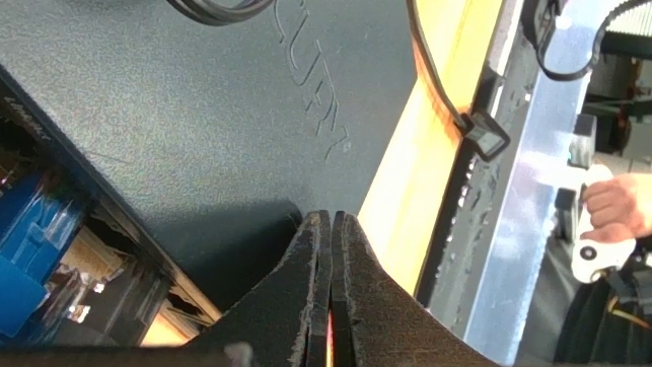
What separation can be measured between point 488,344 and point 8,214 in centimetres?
58.6

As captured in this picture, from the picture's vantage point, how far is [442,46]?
301 millimetres

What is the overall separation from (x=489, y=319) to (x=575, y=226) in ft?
1.347

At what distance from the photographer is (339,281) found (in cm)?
10.3

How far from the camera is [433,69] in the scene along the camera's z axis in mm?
283

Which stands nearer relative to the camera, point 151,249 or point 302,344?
point 302,344

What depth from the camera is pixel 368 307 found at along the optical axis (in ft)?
0.301

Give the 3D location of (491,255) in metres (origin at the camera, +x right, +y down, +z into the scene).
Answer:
(0.131, 0.057, 0.524)

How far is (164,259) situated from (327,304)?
1.25 inches

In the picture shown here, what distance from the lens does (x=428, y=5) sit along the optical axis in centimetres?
27.1

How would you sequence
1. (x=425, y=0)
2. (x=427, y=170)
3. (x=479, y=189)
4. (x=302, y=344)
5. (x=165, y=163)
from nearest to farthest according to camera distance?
(x=302, y=344), (x=165, y=163), (x=425, y=0), (x=427, y=170), (x=479, y=189)

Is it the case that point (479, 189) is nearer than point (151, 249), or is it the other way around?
point (151, 249)

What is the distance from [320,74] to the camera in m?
0.145

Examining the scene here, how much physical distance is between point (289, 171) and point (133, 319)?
0.046 meters

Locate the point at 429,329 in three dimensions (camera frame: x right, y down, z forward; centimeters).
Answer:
(1.3, 1.8, 8.4)

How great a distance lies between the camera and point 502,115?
44.6 cm

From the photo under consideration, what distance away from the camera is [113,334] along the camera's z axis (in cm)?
10.8
